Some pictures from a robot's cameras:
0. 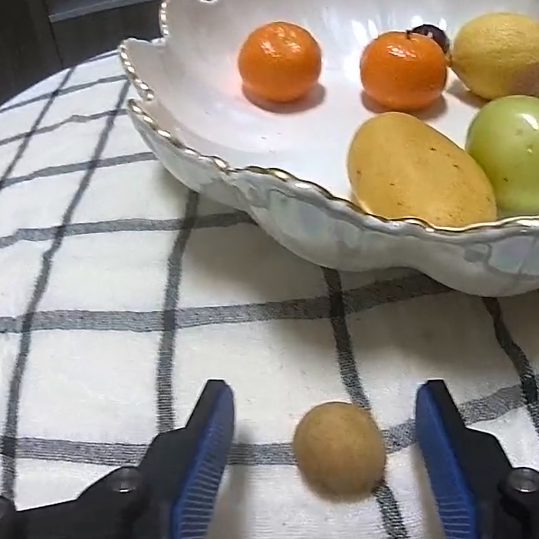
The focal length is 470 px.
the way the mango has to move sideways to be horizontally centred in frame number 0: left.
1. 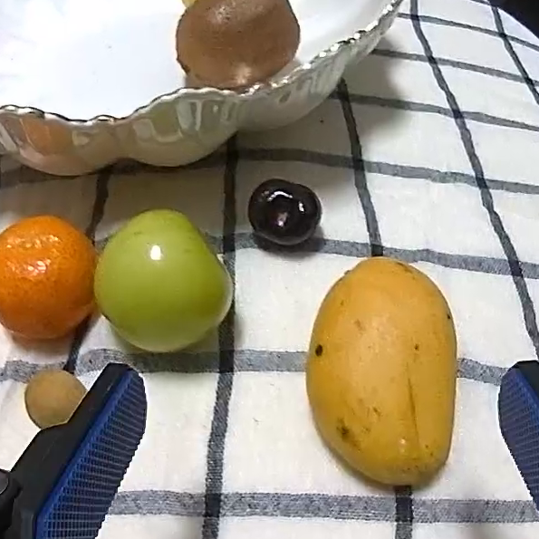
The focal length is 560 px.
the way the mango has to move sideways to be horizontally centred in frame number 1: left.
